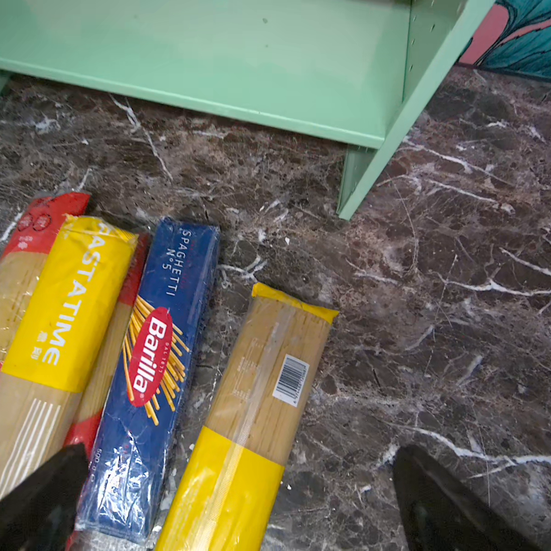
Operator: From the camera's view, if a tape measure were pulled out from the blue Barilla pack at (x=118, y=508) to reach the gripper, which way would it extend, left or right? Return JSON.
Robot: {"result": "right"}
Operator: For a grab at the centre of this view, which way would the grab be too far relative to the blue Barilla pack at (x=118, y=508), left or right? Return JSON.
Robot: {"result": "right"}
